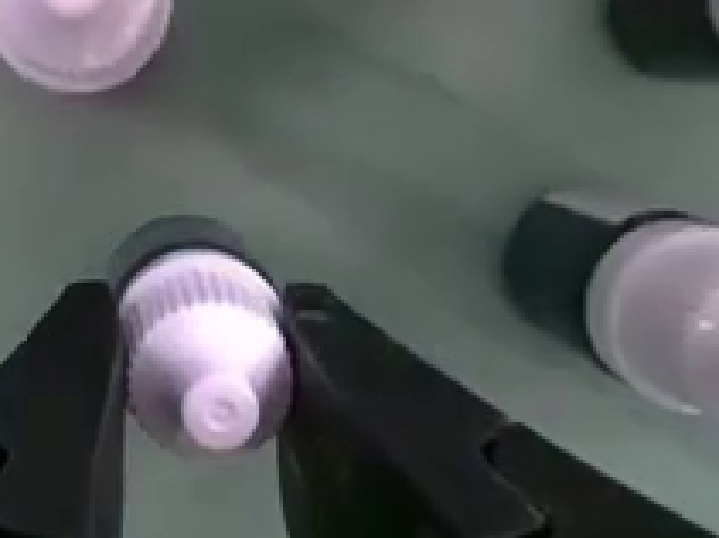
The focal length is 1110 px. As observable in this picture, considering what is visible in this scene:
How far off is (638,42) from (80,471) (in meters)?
0.094

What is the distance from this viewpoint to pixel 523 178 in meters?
0.145

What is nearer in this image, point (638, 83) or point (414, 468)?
point (414, 468)

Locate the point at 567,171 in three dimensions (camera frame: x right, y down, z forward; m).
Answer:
(0.025, -0.012, 0.146)

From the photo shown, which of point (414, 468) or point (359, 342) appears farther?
point (359, 342)

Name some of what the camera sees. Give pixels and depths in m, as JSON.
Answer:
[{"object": "tiny white-capped food coloring bottle", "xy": [199, 342], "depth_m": 0.094}]

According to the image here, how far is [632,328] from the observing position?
0.387 ft

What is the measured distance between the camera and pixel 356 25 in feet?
0.451

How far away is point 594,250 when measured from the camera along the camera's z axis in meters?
0.127

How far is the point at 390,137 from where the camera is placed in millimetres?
141

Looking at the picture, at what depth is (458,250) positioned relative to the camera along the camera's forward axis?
145 mm

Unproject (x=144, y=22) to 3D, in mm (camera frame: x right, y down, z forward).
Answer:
(-18, -21, 93)

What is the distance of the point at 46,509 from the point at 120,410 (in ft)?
0.067

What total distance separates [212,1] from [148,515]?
0.066 metres

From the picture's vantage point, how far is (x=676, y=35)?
0.425 ft

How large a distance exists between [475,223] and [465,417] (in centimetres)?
6.7

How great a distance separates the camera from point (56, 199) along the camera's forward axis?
0.133 m
